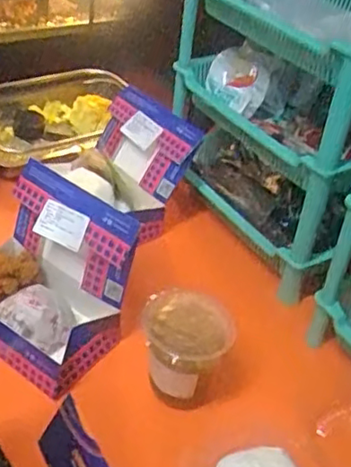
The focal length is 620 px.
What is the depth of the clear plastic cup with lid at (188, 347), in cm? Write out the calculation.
Edges: (188, 289), (188, 405)
Actual size ≈ 11.7 cm
Size in the image = 405 - 289 = 116 px
Distance = focal length * actual size / size in the image = 620 * 11.7 / 116 = 62.5 cm
